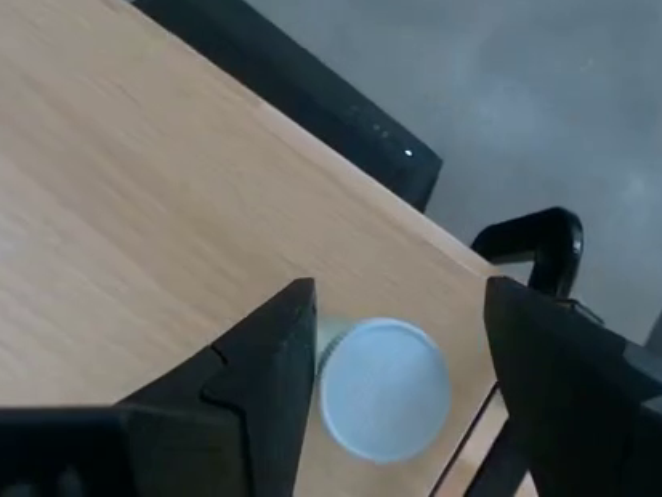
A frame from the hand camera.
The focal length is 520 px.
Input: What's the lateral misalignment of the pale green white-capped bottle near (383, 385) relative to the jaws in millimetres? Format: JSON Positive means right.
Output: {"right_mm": -6}
